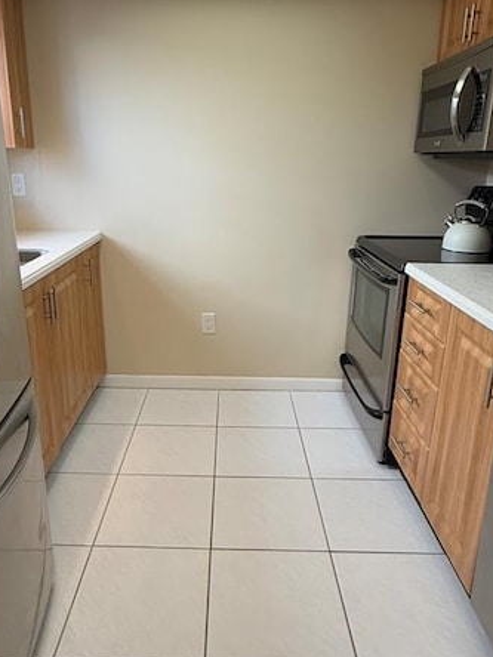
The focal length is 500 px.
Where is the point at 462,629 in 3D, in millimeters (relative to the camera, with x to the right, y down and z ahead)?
(631, 889, 1574)

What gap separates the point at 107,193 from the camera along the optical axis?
2.70m

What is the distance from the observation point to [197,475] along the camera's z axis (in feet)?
7.29

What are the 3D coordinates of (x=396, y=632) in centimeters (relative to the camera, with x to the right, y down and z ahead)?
(43, 89, 155)

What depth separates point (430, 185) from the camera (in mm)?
2768

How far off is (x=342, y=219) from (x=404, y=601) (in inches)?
73.1

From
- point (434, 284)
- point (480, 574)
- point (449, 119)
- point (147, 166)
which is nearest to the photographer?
point (480, 574)

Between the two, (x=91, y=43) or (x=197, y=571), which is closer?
(x=197, y=571)

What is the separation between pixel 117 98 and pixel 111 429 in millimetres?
1725

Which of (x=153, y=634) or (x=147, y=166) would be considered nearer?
(x=153, y=634)

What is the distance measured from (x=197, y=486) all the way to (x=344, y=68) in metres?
2.16

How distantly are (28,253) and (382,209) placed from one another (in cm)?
185

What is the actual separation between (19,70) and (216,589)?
97.7 inches

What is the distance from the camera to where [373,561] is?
5.95ft

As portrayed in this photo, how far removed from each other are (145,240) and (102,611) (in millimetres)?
1853

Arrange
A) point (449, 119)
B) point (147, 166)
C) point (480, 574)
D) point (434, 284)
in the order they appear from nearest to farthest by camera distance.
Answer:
point (480, 574) → point (434, 284) → point (449, 119) → point (147, 166)

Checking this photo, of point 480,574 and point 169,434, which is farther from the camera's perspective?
point 169,434

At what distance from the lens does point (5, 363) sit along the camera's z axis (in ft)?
3.82

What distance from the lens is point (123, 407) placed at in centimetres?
281

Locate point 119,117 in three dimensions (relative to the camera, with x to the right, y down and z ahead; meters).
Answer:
(-0.68, -1.12, 2.59)

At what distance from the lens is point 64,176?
267 centimetres

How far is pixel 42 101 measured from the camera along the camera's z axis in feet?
8.34

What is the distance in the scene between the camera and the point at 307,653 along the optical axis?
1.46 metres
